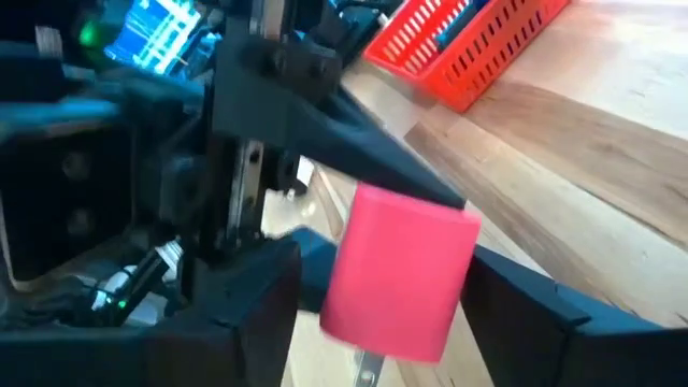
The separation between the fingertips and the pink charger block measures 3cm.
